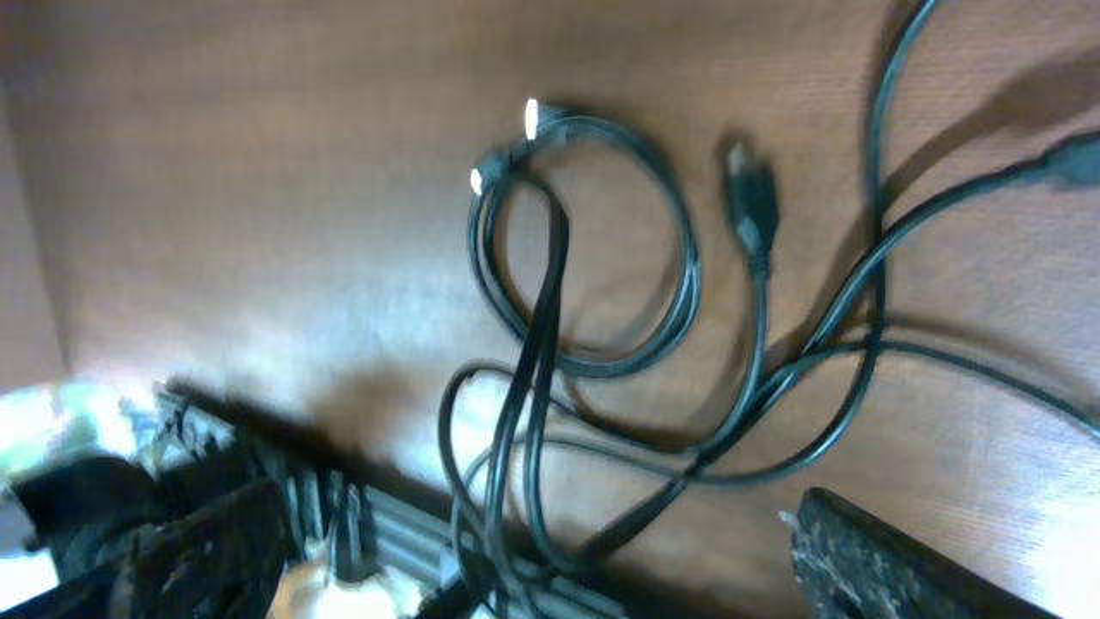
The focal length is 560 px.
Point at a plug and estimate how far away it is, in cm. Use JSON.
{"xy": [750, 179], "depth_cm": 23.1}
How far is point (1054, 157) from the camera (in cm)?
18.0
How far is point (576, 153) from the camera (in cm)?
27.8
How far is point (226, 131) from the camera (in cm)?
45.9
